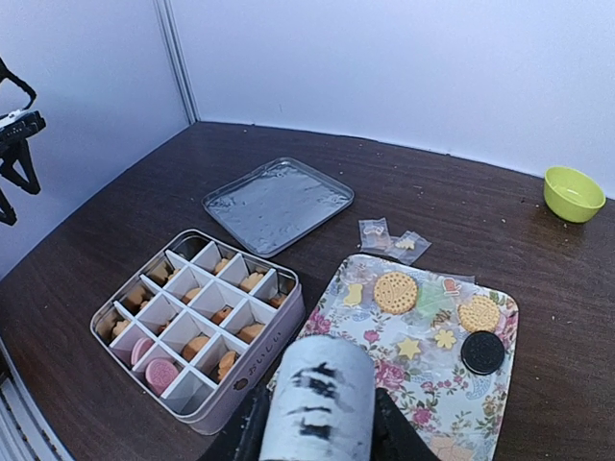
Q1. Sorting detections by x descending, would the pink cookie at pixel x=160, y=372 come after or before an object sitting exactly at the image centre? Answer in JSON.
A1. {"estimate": "after"}

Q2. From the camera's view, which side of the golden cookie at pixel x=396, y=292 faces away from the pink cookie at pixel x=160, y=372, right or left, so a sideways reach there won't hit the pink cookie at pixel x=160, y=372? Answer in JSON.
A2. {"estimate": "right"}

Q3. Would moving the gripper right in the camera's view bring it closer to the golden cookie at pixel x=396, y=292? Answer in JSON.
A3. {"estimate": "yes"}

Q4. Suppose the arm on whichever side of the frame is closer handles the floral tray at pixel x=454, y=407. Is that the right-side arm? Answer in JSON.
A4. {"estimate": "yes"}

